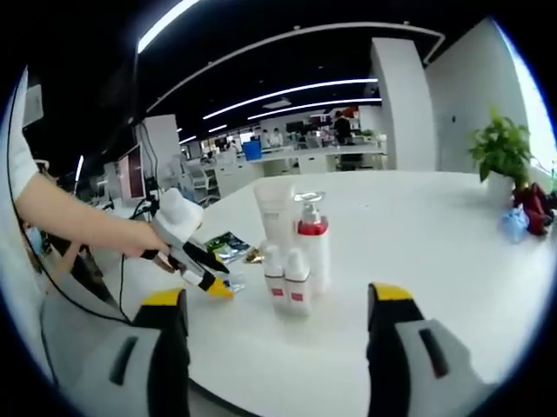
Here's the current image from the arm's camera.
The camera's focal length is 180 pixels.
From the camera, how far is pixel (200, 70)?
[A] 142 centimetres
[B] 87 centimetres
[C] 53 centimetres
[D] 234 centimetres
D
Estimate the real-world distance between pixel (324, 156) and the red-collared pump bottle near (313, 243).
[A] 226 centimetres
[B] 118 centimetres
A
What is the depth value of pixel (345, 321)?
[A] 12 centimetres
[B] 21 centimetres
B
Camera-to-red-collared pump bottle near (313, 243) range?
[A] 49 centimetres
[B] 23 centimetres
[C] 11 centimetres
B
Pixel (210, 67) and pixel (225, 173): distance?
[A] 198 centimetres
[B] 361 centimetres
A
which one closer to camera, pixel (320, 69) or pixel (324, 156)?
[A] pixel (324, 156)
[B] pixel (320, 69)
A
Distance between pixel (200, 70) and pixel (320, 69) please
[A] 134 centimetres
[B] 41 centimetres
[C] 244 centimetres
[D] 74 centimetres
C
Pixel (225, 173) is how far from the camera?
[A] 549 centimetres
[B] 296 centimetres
B
